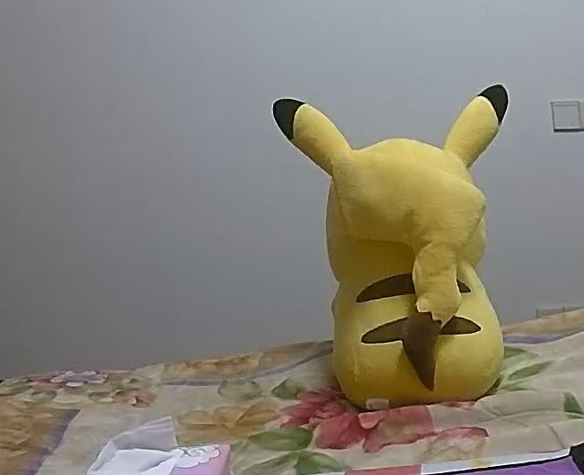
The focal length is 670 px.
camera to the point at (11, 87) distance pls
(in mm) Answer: Roughly 1858 millimeters
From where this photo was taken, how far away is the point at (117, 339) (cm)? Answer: Roughly 190.8 centimeters
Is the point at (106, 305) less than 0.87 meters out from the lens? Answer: No
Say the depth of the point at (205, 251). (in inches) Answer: Roughly 73.8 inches
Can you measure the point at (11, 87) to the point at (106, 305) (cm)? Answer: Roughly 72.6 centimeters
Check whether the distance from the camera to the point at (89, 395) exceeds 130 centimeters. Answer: No
